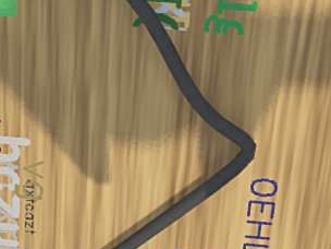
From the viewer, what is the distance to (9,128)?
0.136 m

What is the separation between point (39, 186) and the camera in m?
0.138

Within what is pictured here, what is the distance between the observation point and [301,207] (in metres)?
0.135

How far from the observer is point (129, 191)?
0.450 ft

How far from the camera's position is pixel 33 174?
0.138 m

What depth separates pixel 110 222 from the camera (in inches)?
5.48

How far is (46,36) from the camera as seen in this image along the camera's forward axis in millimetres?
131

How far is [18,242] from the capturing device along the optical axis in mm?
142

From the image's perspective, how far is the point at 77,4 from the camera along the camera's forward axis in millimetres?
129
